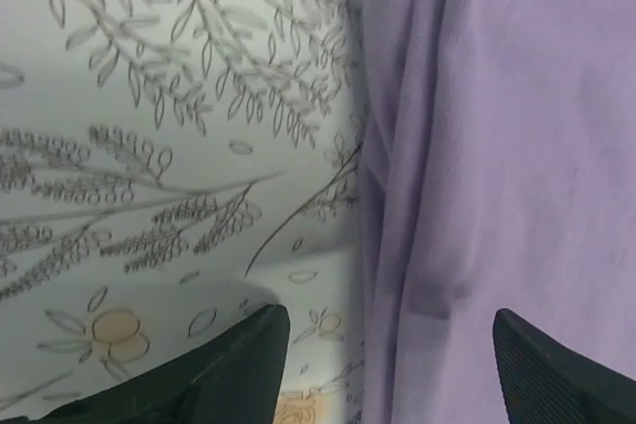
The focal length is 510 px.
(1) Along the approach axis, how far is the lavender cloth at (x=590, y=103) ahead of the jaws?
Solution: 4.8cm in the pointing direction.
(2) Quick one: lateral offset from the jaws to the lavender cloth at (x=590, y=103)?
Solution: It's 6.0cm right.
